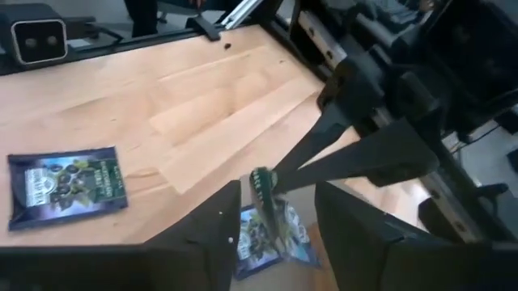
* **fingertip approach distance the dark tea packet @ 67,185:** 9.0 cm
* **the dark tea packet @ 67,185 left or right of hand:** Left
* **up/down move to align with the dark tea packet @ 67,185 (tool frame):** Down 4.8 cm
